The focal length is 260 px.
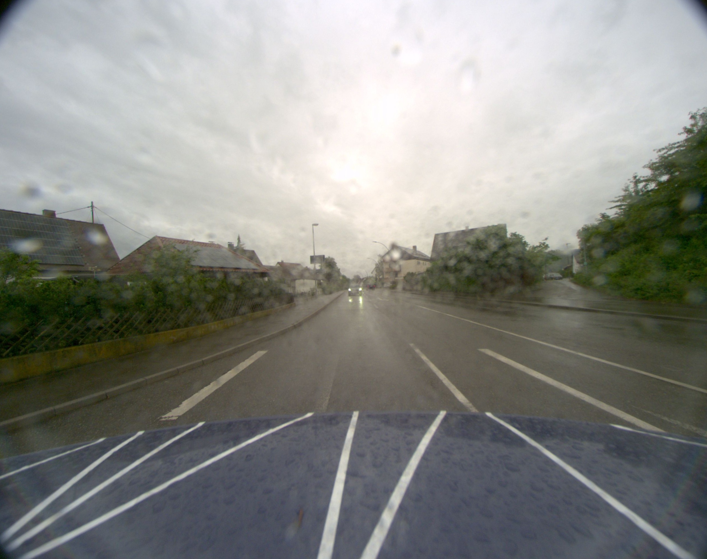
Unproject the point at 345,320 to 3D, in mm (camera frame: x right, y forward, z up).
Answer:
(-333, 11068, -1772)

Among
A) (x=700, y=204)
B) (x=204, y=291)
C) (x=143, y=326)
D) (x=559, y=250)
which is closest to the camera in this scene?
(x=143, y=326)

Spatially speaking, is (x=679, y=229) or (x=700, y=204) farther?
(x=679, y=229)

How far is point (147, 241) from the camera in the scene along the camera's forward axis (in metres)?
17.2

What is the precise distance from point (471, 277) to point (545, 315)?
1166cm

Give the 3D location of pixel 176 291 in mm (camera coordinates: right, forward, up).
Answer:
(-5216, 7665, -346)

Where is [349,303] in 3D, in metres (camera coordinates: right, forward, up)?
(-0.27, 19.98, -1.88)

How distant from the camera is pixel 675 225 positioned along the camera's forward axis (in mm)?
13249

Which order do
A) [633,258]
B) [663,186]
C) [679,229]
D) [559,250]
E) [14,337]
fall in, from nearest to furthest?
[14,337]
[663,186]
[679,229]
[633,258]
[559,250]

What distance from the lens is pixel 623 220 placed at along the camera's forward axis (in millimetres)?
18480

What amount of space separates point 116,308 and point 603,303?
18.6 m

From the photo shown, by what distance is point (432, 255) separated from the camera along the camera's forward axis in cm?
3878

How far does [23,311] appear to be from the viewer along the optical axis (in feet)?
15.8

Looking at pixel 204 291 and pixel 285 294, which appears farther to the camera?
pixel 285 294

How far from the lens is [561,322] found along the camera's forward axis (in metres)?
8.98

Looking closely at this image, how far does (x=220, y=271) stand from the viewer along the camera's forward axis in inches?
657

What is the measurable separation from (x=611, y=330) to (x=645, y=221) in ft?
37.1

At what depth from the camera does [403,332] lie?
8122mm

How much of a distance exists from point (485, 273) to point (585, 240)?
8.64m

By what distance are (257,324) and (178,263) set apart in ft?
14.9

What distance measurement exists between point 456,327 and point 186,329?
337 inches

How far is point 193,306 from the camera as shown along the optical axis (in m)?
7.93

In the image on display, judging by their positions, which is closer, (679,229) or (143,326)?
(143,326)
